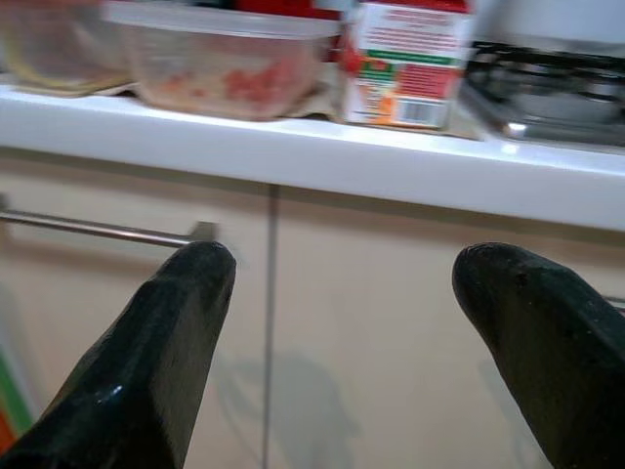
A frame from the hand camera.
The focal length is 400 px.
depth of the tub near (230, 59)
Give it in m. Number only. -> 0.227
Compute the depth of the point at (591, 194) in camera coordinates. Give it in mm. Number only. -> 228
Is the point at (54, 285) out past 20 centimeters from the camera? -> Yes.
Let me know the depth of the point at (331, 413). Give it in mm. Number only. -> 379
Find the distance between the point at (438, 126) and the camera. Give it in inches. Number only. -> 10.0
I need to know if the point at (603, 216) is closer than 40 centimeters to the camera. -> Yes.
